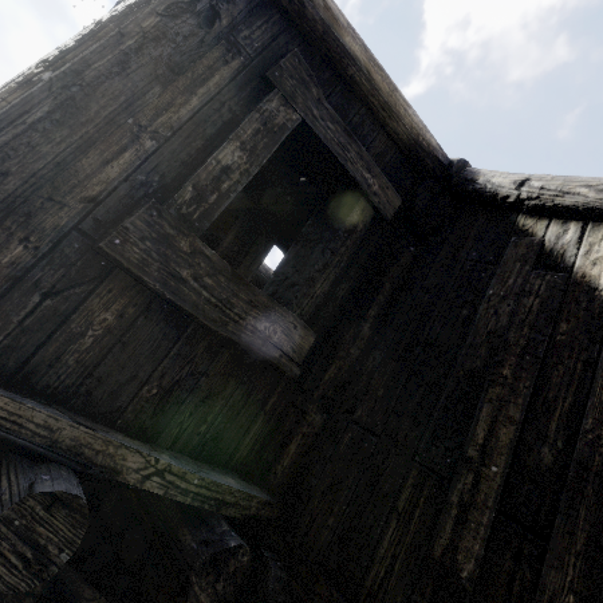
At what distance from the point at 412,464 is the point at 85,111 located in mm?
2246

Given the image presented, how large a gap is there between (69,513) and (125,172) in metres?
1.35

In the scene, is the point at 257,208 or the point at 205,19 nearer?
the point at 205,19

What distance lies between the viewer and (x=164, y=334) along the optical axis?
7.02 ft

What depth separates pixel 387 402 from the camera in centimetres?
260

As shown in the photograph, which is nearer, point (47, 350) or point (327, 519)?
point (47, 350)

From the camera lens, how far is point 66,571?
278 centimetres

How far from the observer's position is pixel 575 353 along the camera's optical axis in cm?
213

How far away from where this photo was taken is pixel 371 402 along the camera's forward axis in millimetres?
2662

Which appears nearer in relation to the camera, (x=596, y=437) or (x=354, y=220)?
(x=596, y=437)

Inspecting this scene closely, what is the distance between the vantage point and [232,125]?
224 centimetres

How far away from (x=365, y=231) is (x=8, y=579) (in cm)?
243

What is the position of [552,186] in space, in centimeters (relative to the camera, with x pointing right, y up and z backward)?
(171, 79, -280)

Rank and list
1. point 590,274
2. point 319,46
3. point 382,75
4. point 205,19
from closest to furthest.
point 205,19, point 590,274, point 319,46, point 382,75

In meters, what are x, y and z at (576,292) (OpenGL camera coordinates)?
(1.53, 0.06, -2.33)

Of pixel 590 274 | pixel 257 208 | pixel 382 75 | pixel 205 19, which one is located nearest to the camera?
pixel 205 19

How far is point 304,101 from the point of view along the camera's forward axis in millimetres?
2412

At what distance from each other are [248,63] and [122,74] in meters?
0.75

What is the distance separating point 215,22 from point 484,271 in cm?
218

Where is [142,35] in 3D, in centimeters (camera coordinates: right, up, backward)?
(-70, 118, -181)

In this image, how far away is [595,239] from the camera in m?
2.47

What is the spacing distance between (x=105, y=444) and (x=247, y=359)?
2.82 feet

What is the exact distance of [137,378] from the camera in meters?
2.08
